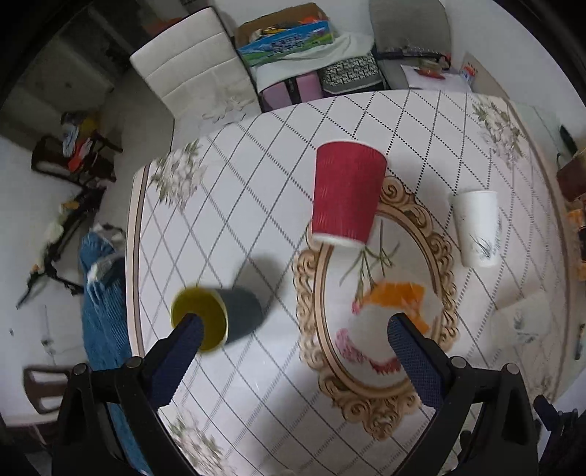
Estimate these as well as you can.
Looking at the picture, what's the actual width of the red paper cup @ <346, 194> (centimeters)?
about 7.4 cm
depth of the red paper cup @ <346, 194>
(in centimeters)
about 21.8 cm
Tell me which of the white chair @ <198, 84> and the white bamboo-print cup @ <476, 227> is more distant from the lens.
the white chair
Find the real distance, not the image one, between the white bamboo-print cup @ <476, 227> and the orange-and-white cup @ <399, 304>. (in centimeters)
about 13.5 cm
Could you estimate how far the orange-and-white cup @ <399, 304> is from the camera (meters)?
about 0.187 m
